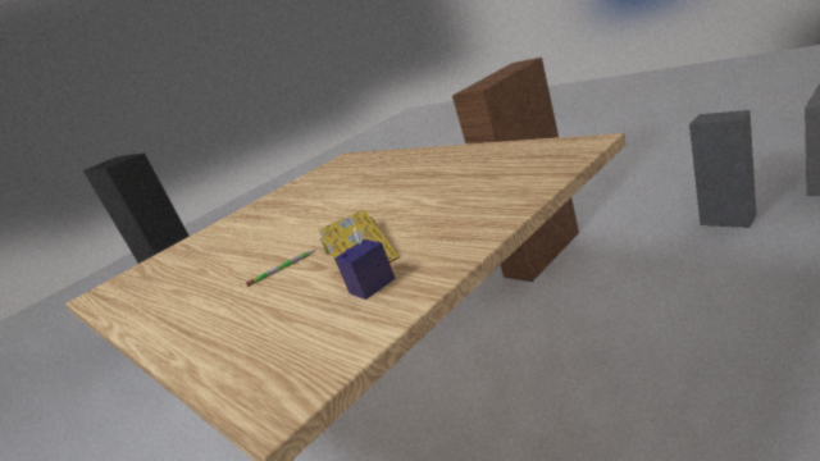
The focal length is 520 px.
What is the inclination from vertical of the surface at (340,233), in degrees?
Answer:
80
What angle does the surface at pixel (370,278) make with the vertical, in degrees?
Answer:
0
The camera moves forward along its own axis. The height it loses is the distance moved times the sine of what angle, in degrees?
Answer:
22
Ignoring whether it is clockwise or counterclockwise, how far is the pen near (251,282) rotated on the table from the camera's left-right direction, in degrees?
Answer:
29
